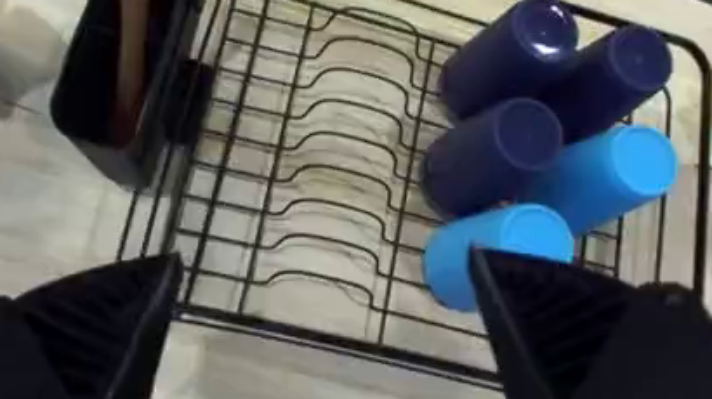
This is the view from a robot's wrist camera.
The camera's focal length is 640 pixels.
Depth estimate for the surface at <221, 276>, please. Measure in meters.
0.492 meters.
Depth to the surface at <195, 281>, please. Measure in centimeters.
48.7 centimeters.
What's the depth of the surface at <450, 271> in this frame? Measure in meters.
0.489 meters.
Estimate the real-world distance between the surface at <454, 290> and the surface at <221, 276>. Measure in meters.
0.182 meters.
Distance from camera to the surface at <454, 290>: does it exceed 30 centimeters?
Yes.
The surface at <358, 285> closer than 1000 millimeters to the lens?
Yes.
